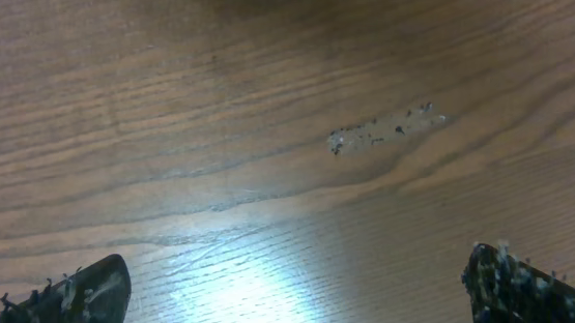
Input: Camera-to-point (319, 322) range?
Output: approximately 0.244 metres
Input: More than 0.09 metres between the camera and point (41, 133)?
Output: yes
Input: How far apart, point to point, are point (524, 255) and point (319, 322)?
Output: approximately 0.162 metres
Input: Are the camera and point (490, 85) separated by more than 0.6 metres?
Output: no
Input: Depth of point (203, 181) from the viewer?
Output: approximately 0.222 metres
